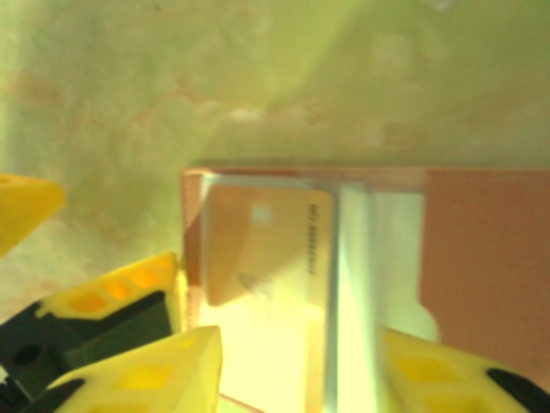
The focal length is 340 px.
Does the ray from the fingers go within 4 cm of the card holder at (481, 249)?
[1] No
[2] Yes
1
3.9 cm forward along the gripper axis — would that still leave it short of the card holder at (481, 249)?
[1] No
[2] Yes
1
